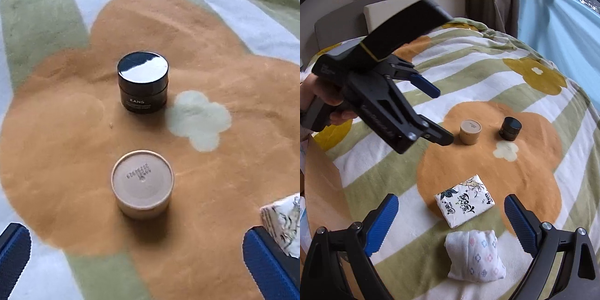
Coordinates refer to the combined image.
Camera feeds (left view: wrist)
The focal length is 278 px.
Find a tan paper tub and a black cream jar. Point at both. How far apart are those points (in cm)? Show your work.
Tan paper tub: at (143, 190), depth ~ 14.3 cm
Black cream jar: at (143, 82), depth ~ 17.4 cm
Offset in the image plane ~ 6.5 cm
Depth offset = 17.4 - 14.3 = 3.1 cm
Total distance = sqrt(offset in the image plane**2 + depth offset**2) = sqrt(6.5**2 + 3.1**2) = 7.2 cm
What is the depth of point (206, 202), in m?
0.17
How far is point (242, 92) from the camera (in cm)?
20.2
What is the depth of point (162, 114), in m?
0.19
